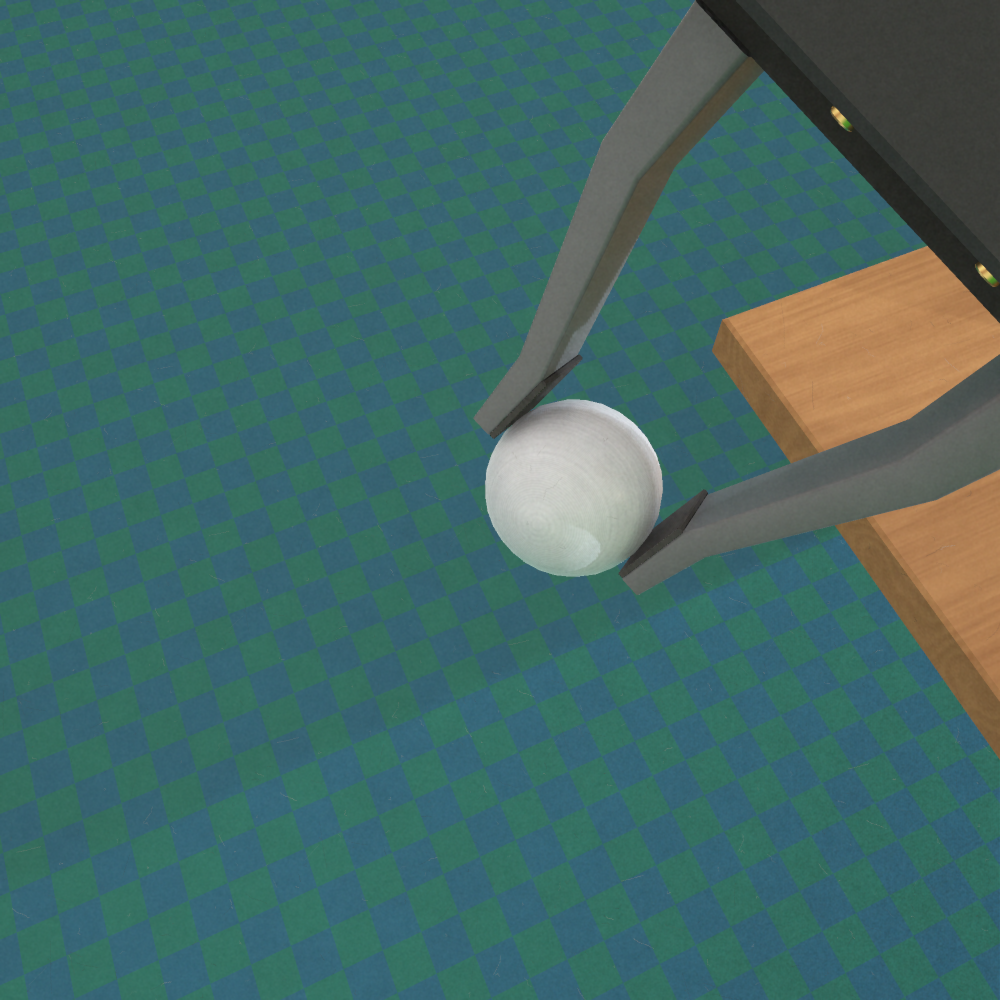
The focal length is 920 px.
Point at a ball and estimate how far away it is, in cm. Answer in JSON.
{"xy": [573, 488], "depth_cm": 20.1}
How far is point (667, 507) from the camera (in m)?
1.368
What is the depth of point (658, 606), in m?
1.289
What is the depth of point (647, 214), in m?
0.197
